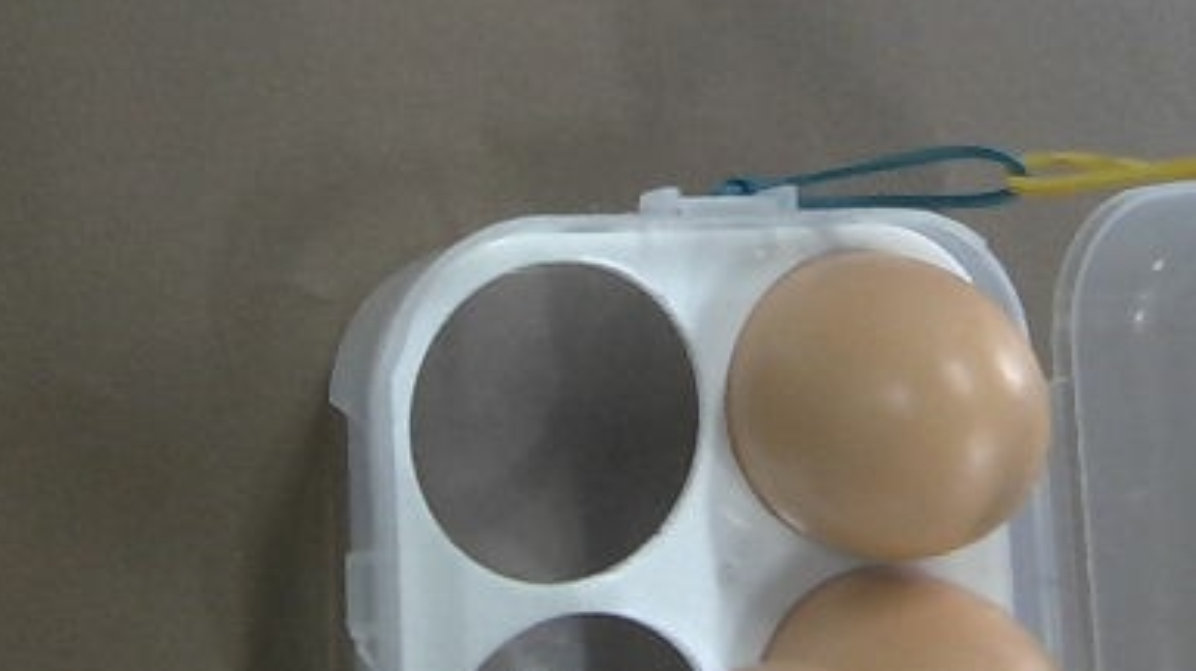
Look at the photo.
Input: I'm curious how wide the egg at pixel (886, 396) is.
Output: About 1.8 inches.
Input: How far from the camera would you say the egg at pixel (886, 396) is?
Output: About 7.6 inches.
